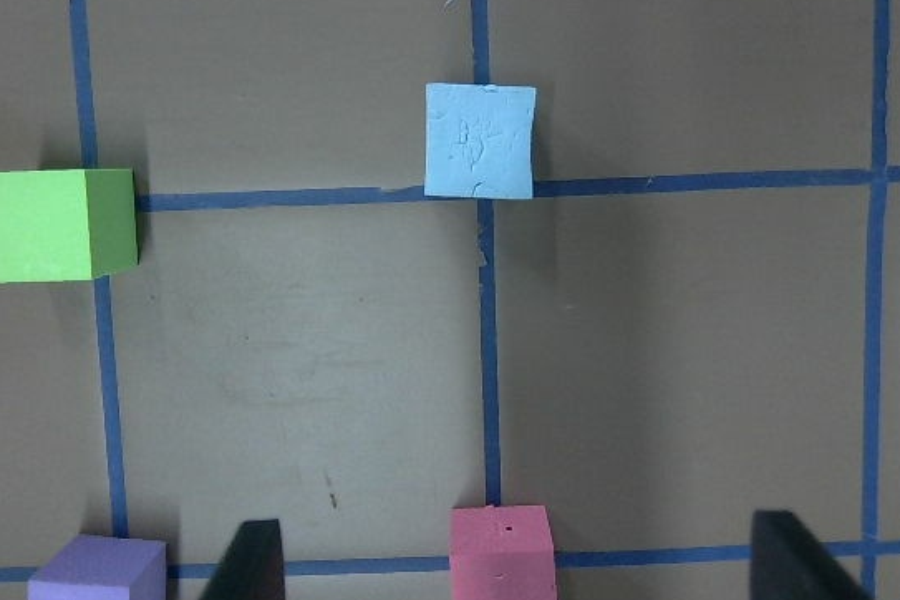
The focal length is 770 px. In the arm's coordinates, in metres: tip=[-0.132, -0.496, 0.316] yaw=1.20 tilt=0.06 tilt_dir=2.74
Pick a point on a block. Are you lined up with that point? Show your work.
Block: at (478, 125)
Where the gripper would land: (475, 323)
Error right in the picture ≈ 0.003 m
Error up in the picture ≈ 0.115 m
Picture right, in the arm's axes = (cos(yaw), sin(yaw)) = (cos(1.20), sin(1.20)) = (0.362, 0.932)
Picture up, in the arm's axes = (-sin(yaw), cos(yaw)) = (-0.932, 0.362)
Move = error right × picture right + error up × picture up = 0.003 × (0.362, 0.932) + 0.115 × (-0.932, 0.362) = (-0.106, 0.044) m
New position = tip + move = (-0.132, -0.496) + (-0.106, 0.044) = (-0.238, -0.452) m
Distance to move = √((-0.106)² + 0.044²) = 0.115 m
Lined up (within 0.02 m)? 0.115 ≥ 0.02, so no
